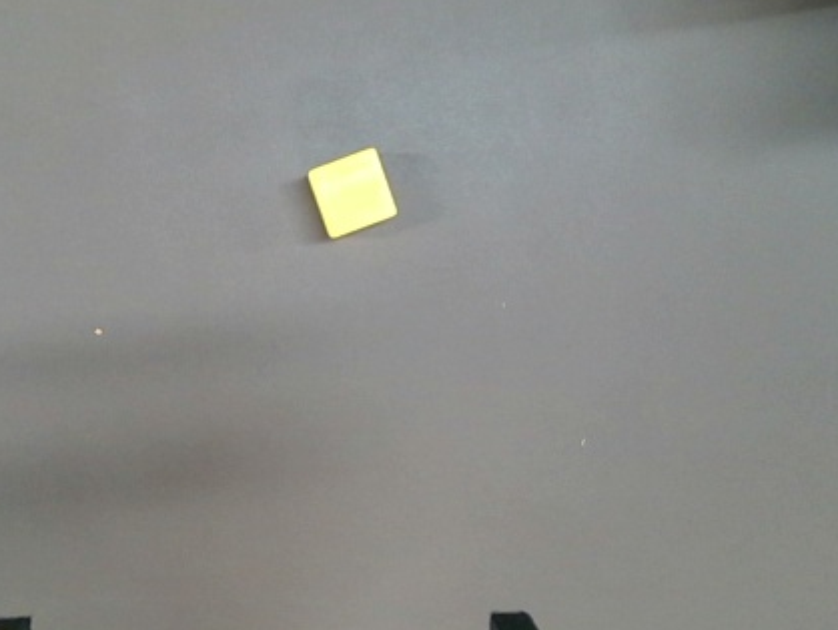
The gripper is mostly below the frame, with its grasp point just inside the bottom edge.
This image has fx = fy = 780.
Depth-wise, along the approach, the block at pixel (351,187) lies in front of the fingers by 392 millimetres.
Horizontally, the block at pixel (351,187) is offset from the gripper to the right.
